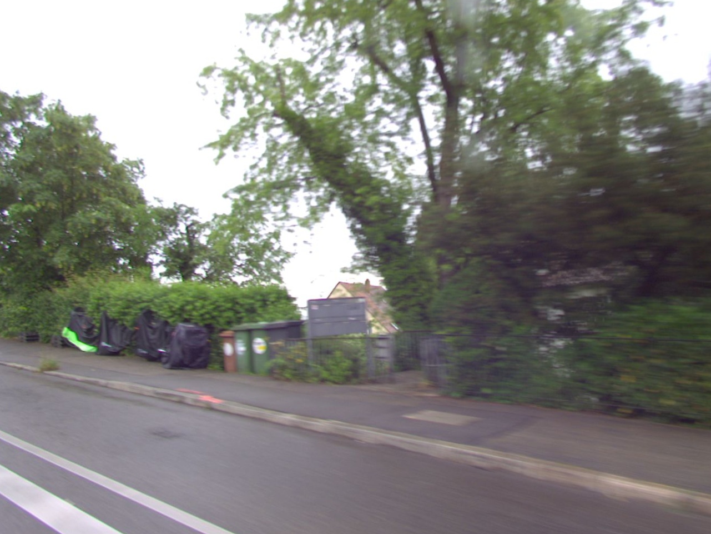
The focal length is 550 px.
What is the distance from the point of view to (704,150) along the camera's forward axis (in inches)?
203

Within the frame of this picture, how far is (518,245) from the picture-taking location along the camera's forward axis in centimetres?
712

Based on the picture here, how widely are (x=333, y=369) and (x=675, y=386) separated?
18.9 ft

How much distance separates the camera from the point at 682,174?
18.9 feet

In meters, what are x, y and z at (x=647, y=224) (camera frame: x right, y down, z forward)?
(3.66, -0.51, 6.84)

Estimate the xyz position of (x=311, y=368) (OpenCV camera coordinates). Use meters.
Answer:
(-0.78, 1.74, 9.78)

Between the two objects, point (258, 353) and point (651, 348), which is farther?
point (258, 353)

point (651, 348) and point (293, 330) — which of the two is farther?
point (293, 330)

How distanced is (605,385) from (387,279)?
7.24m

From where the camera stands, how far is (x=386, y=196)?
545 inches

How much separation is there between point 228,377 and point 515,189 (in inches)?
286

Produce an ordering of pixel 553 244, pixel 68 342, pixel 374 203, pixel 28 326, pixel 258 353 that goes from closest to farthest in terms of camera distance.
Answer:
pixel 553 244, pixel 258 353, pixel 374 203, pixel 68 342, pixel 28 326

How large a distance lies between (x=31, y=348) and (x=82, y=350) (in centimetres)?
392

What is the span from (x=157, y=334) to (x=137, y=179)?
12.0m

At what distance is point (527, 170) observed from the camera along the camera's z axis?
284 inches

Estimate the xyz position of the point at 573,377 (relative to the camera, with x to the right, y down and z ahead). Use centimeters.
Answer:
(284, 139, 708)

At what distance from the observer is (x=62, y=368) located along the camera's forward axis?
12214 mm

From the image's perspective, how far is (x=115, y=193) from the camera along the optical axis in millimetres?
20491

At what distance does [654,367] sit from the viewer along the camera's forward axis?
625cm

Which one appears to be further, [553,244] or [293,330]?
[293,330]

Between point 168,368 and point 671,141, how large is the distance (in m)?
9.79

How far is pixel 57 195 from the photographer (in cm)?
1870

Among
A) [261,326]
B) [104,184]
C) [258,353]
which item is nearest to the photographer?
[258,353]
